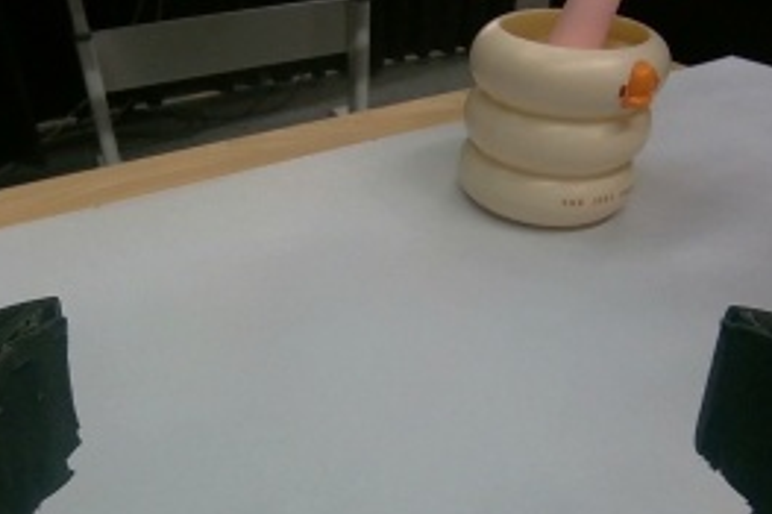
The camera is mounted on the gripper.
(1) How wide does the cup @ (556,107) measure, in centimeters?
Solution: About 9.5 centimeters.
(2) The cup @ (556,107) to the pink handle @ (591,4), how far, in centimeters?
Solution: About 5.8 centimeters.
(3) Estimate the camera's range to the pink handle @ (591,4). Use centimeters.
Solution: About 32.4 centimeters.
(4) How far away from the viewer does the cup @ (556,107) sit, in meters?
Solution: About 0.319 meters.
